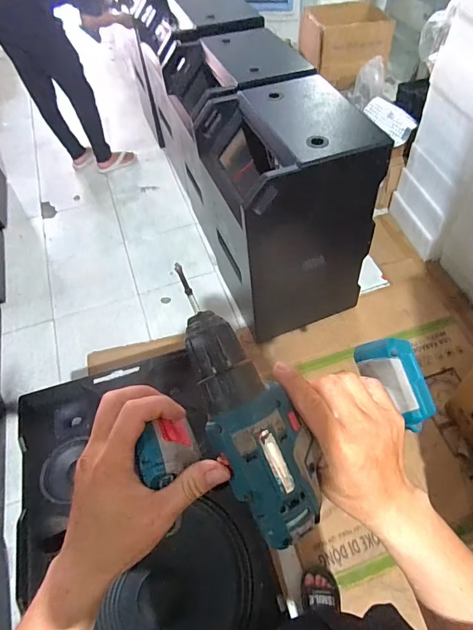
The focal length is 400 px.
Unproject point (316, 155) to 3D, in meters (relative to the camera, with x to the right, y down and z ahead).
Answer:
(0.252, -0.491, 1.233)

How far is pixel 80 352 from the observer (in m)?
1.883

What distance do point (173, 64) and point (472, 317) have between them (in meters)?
1.813

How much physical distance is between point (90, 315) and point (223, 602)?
146.2 centimetres

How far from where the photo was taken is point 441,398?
1614 millimetres

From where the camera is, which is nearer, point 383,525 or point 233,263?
point 383,525

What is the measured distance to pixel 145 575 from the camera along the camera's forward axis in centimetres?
94.1

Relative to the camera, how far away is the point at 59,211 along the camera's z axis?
2557mm

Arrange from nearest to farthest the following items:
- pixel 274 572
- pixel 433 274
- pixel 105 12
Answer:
pixel 274 572
pixel 433 274
pixel 105 12

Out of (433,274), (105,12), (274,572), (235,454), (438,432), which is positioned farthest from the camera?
(105,12)

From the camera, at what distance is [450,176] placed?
1.757m

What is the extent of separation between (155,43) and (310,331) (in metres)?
1.720

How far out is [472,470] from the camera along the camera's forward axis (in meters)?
1.376

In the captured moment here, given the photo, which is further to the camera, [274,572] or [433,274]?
[433,274]

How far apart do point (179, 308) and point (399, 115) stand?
151.5cm

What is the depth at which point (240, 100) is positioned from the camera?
4.745 feet

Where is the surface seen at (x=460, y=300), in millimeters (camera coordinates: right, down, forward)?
(1124, -72, 1890)

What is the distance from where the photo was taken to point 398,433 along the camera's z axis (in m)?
0.315

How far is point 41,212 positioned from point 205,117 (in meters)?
1.479

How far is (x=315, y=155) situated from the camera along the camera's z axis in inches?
48.54

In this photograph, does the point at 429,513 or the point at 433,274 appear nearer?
the point at 429,513

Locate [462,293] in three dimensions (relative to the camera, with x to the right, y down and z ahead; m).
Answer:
(1.129, -0.107, 1.883)

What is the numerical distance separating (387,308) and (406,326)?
12.9cm
